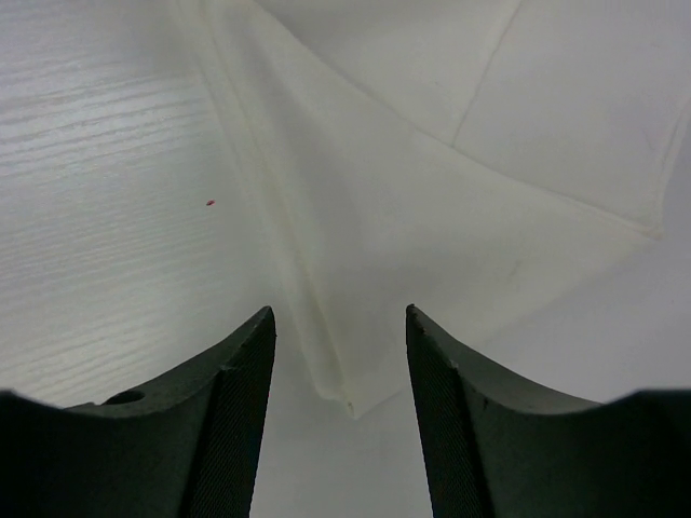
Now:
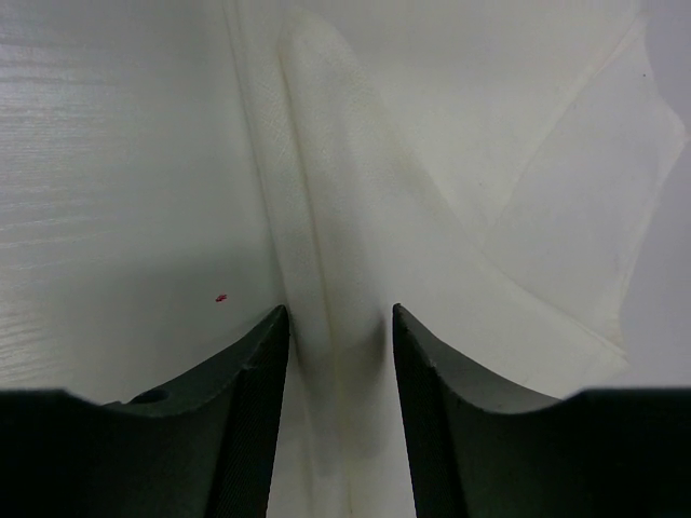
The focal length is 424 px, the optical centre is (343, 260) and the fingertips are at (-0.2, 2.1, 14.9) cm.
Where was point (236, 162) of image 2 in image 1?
[199, 103]
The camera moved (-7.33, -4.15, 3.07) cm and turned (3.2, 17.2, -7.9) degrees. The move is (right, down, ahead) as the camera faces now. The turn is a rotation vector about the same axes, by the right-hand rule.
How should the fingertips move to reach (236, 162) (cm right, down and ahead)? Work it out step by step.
Same point in image 1: (199, 103)
Lens distortion: small
Corrected for the turn = (199, 103) rotated by (-3.2, -17.2, 7.9) degrees = (68, 77)
Disparity in x = 68 − 236 = -168 px
Pixels from centre = 68 − 343 = -275 px
Depth = (focal length × move right − pixels from centre × move ahead) ÷ disparity = (424 × (-7.33) − (-275) × 3.07) ÷ (-168) = (-3107.92 − (-844.25)) ÷ (-168) = -2263.67 ÷ (-168) = 13.5 cm
Right of the camera = (x − centre x) × depth ÷ focal length = (236 − 343) × 13.5 ÷ 424 = -3.4 cm
Down from the camera = (y − centre y) × depth ÷ focal length = (162 − 260) × 13.5 ÷ 424 = -3.1 cm
From the fingertips = (right, down, depth) − fingertips = (-3.4, -3.1, 13.5) − (-0.2, 2.1, 14.9) = (-3.2, -5.2, -1.4) cm
Between the fingers? no
